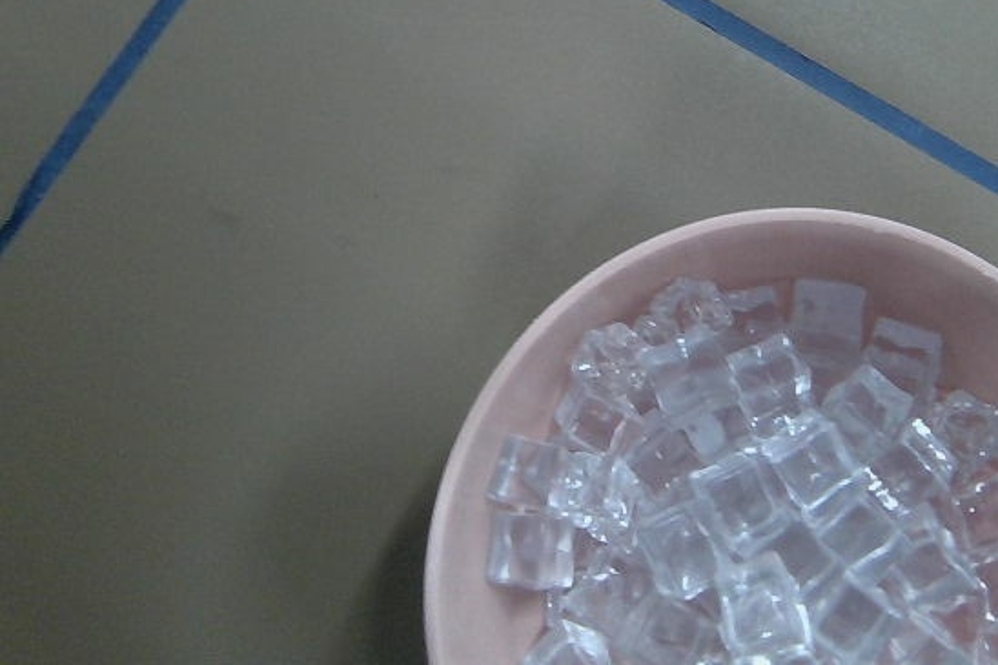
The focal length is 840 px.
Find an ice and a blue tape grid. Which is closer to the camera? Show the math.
Ice: pixel (532, 556), depth ≈ 27.1 cm
Blue tape grid: pixel (172, 0), depth ≈ 34.5 cm
Compare the depths: 27.1 < 34.5
Closer: ice
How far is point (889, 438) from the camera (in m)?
0.276
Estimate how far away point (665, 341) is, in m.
0.281
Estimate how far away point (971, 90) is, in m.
0.345
